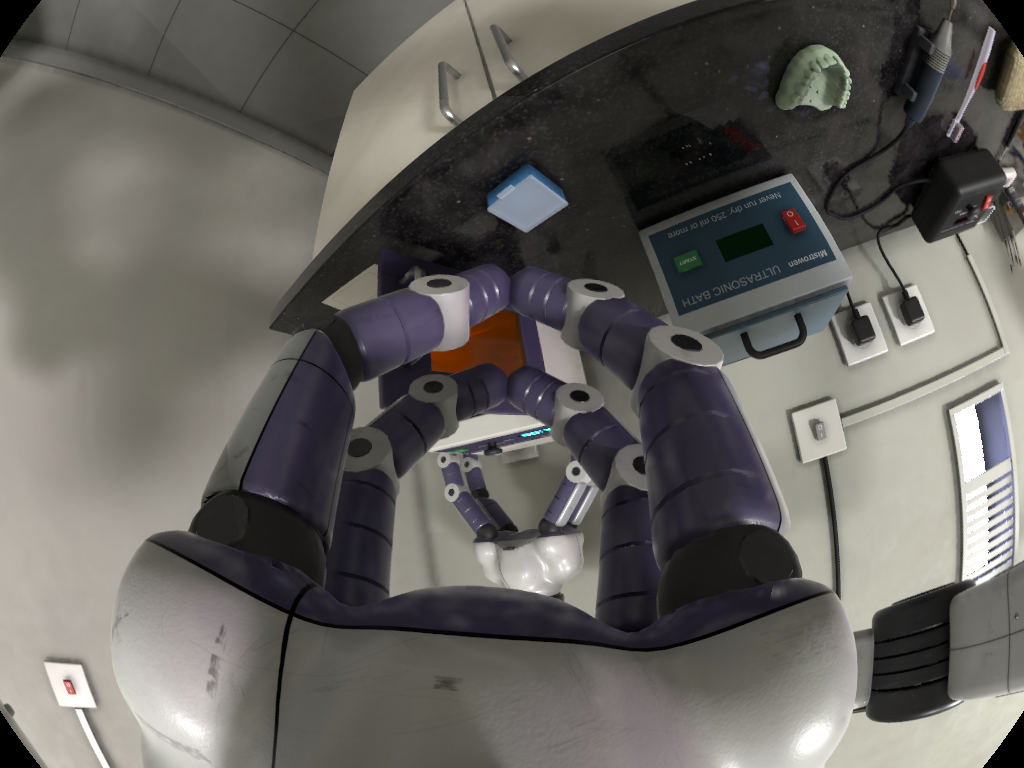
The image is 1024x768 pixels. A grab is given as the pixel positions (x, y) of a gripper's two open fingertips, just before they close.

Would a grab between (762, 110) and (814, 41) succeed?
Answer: No

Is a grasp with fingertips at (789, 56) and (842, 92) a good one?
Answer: Yes

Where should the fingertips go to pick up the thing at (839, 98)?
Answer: [[781, 115], [838, 48]]

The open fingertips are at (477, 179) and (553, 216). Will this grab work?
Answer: Yes

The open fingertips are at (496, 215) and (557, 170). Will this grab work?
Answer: Yes

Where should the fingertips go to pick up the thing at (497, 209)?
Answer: [[484, 209], [566, 178]]

